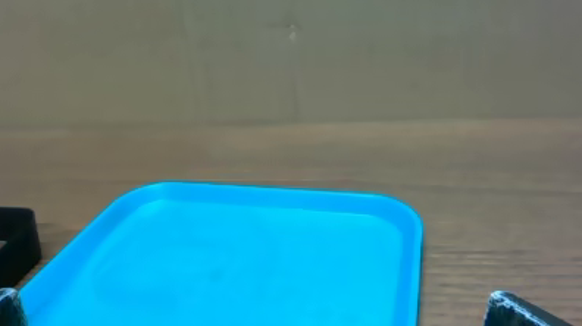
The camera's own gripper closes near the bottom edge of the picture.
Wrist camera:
lateral correction for the tray at column 237, row 288: left
tool tip to the tray at column 237, row 288 along axis: 0.215 m
